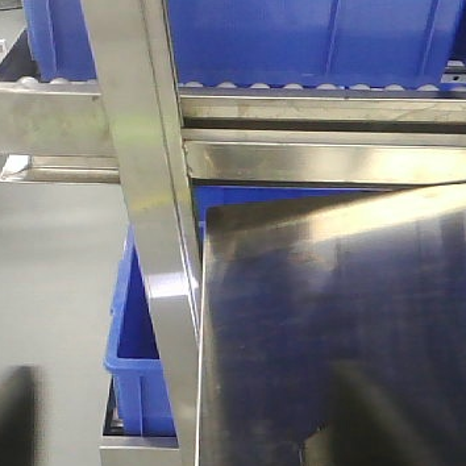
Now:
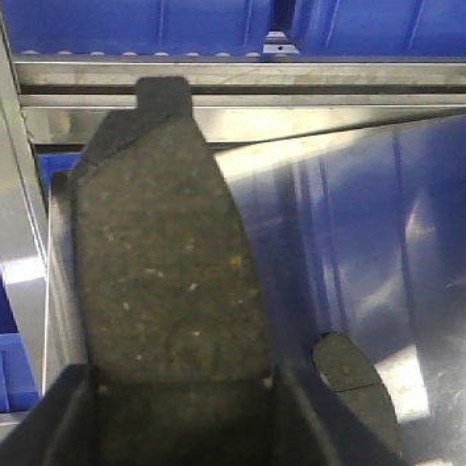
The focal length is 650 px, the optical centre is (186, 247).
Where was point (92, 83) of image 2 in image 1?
[256, 117]
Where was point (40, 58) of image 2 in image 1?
[204, 92]
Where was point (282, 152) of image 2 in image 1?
[461, 197]
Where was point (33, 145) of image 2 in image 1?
[191, 179]
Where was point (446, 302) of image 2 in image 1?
out of view
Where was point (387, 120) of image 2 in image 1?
out of view
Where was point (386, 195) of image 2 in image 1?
out of view
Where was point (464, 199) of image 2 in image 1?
out of view
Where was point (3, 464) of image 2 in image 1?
on the gripper
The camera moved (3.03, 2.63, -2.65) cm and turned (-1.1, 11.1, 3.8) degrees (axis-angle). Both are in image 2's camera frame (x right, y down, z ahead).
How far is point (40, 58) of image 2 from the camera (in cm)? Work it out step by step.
In image 1: (204, 92)
Lens distortion: small
With the camera's turn undone = (204, 92) rotated by (1.1, -11.1, -3.8) degrees = (66, 80)
Parallax in x = 66 - 40 = 26 px
Pixels from centre = 66 - 186 = -120 px
Depth = (focal length * move right - pixels from centre * move ahead) / parallax = (650 * 3.03 - (-120) * (-2.65)) / 26 = (1969.5 - 318) / 26 = 1651.5 / 26 = 63.5 cm
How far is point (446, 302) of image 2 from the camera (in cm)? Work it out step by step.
In image 1: out of view, so can't triangulate
Depth ~ 47.0 cm
